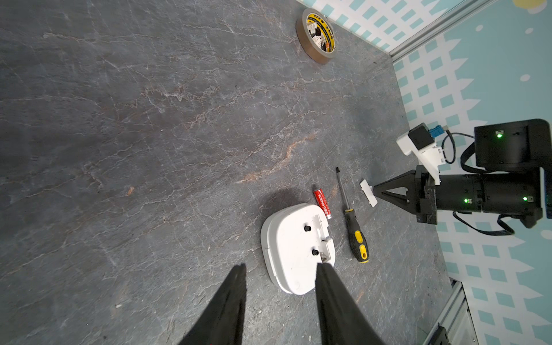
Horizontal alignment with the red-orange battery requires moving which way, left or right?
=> Right.
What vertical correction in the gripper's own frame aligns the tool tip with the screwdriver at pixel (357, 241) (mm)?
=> 162 mm down.
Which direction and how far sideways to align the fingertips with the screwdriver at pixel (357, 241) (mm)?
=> 133 mm right.
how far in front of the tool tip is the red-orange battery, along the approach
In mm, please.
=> Around 191 mm.
